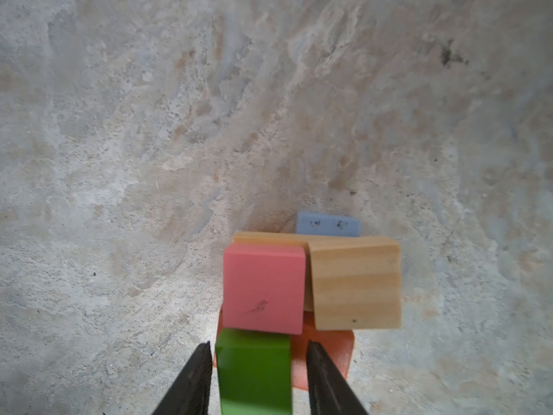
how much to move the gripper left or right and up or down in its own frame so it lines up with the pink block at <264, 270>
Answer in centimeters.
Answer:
0.3 right / 3.5 up
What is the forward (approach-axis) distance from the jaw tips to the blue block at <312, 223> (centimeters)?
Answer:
3.6
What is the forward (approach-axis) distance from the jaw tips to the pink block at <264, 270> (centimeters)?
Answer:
0.8
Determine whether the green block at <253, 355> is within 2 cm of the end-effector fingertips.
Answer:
Yes
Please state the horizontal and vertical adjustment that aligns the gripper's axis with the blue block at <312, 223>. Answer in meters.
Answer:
0.027 right / 0.038 up
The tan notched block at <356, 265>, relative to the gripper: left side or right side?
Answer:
right
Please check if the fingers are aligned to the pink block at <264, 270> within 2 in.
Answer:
Yes
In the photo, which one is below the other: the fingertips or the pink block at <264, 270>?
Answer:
The fingertips
